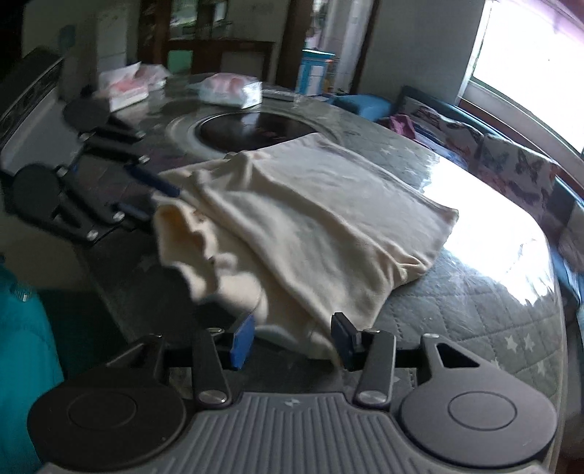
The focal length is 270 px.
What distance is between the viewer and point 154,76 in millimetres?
584

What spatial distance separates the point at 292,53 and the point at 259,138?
2.374m

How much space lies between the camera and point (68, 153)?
6.08 inches

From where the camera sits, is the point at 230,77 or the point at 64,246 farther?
the point at 230,77

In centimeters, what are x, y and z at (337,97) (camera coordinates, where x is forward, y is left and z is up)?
(133.4, -25.5, 87.0)

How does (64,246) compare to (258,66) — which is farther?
(258,66)

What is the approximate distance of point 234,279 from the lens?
0.197m

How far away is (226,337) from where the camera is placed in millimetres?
102

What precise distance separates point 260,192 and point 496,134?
1.977 meters

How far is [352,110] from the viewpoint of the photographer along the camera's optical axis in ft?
4.218

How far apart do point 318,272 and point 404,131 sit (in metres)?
1.560

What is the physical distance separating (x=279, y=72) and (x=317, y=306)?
2.699 m

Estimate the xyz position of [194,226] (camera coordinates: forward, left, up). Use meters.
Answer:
(0.217, 0.082, 0.022)

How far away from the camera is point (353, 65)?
3.690 metres

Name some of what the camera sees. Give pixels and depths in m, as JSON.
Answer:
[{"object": "drooping lobe", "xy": [190, 248], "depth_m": 0.214}, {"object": "packets", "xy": [230, 91], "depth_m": 0.504}]

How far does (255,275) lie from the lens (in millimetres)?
210

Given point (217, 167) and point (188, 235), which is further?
point (217, 167)

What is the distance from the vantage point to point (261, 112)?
54.5 centimetres
